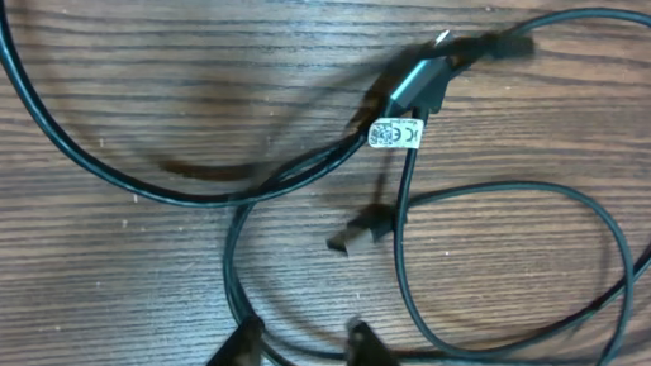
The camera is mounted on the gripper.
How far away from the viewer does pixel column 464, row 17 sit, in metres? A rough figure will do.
0.16 m
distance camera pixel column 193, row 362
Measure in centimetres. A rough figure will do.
17 cm
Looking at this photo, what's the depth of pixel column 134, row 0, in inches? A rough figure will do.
5 in
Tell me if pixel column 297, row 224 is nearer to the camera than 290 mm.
yes
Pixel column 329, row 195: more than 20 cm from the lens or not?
no
